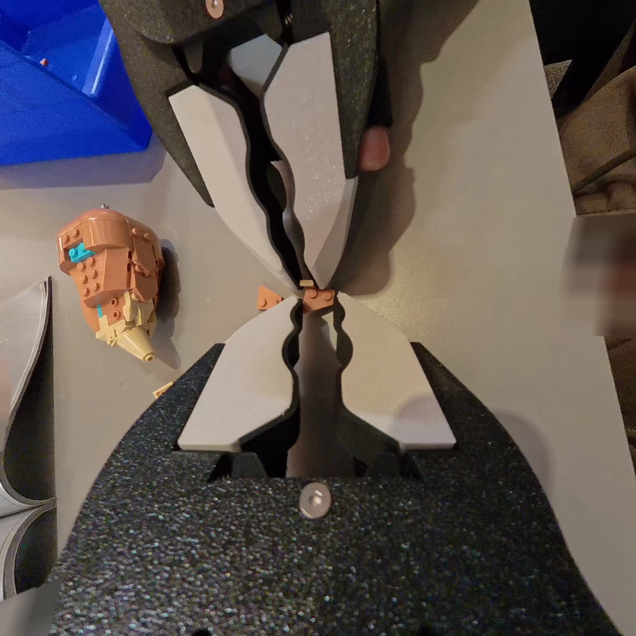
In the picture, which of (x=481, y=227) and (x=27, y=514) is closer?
(x=481, y=227)

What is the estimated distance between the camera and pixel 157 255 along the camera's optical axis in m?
0.18

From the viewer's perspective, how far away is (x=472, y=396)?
0.07m

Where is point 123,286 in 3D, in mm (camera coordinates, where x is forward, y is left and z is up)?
(156, 114, 18)

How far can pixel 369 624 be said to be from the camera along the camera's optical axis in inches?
1.45

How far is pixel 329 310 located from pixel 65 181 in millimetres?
296

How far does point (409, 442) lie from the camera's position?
6.3cm

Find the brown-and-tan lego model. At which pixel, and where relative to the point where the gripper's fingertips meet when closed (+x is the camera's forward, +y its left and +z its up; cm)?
(110,282), offset (0.9, 11.9, 1.1)

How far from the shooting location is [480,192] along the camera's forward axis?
138 mm

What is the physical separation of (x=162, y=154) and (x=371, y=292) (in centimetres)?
21.0

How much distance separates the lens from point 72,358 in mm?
208

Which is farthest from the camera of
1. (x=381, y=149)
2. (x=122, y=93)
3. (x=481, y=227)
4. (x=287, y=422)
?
(x=122, y=93)

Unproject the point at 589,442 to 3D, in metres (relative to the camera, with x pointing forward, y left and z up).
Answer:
(0.108, -0.110, -0.050)

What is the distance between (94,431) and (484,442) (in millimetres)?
238

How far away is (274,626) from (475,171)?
7.15 inches

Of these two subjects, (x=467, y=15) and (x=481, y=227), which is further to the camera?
(x=467, y=15)

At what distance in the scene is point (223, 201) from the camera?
119mm

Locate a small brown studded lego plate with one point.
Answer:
(319, 298)

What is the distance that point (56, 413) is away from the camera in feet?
0.66
